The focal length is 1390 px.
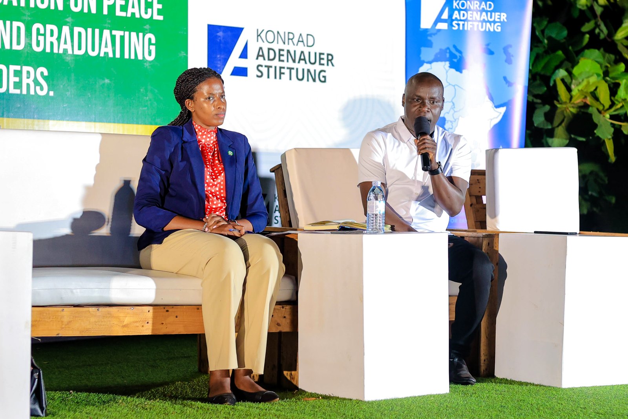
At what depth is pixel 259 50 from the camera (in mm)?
7863

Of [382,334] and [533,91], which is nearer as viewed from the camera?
[382,334]

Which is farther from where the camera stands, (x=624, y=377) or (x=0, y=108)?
(x=0, y=108)

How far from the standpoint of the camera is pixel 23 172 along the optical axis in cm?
545

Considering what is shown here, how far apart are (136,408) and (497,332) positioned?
1.73 metres

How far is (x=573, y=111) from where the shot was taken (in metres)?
9.84

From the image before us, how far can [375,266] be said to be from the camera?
183 inches

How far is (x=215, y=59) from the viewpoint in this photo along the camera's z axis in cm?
766

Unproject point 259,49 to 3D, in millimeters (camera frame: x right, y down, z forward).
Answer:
(-310, -904, 7863)

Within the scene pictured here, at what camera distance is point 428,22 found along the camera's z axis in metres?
8.50

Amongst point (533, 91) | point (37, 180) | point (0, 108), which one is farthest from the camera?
point (533, 91)

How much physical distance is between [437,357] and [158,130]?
149 cm

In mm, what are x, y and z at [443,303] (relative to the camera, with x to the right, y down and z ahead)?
(461, 336, 4953)

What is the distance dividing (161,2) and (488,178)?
7.56 ft

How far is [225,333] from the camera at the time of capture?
180 inches

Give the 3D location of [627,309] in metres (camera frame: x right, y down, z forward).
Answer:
(1.21, 0.39, 5.38)

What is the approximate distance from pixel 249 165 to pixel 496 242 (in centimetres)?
107

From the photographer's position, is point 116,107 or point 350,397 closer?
point 350,397

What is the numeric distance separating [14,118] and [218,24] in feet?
4.44

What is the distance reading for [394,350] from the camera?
15.5 ft

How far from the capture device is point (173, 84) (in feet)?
24.8

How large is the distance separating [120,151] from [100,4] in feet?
5.67

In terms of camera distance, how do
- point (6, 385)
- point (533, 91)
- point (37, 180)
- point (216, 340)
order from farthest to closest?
point (533, 91)
point (37, 180)
point (216, 340)
point (6, 385)
